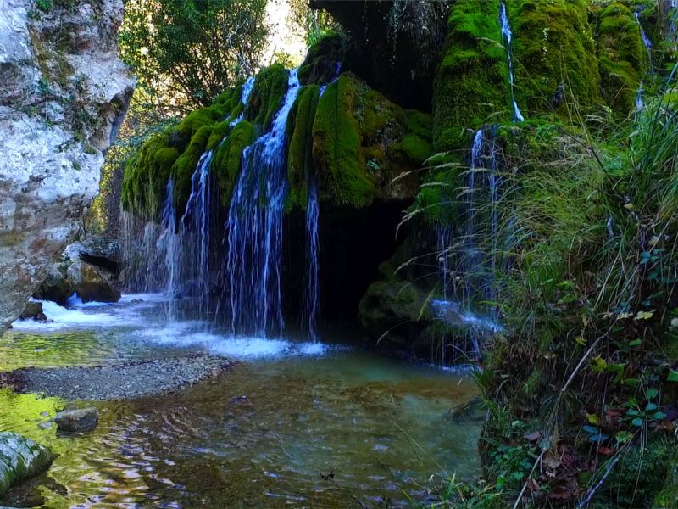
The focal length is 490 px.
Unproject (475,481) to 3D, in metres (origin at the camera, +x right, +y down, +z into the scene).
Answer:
(0.75, 1.26, 2.69)

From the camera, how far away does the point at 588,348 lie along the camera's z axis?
2.14m

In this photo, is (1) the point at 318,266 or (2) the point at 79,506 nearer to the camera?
(2) the point at 79,506

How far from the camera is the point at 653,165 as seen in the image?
7.23ft

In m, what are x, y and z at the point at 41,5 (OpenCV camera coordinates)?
(-2.47, -2.06, 4.03)

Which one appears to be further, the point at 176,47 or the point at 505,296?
the point at 176,47

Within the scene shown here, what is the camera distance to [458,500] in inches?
92.6

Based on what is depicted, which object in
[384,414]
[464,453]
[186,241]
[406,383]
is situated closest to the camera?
[464,453]

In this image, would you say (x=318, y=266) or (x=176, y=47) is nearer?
(x=318, y=266)

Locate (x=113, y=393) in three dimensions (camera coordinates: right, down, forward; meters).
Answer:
(-2.61, 1.61, 5.63)

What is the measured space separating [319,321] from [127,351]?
154 inches

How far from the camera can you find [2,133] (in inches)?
140

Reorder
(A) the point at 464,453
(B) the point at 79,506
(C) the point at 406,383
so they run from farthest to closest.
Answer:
(C) the point at 406,383 > (A) the point at 464,453 > (B) the point at 79,506

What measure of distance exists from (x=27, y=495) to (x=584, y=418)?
11.7ft

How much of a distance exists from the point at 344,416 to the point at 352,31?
312 inches

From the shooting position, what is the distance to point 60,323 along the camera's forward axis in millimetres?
10531

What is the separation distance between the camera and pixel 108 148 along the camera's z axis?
473 cm

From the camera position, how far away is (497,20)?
8602 millimetres

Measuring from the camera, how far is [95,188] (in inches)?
161

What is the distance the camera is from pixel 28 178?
3.61m

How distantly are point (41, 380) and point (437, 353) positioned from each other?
17.2 feet

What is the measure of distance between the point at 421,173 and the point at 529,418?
6.24 m

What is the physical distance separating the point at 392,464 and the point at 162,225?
9.54 m
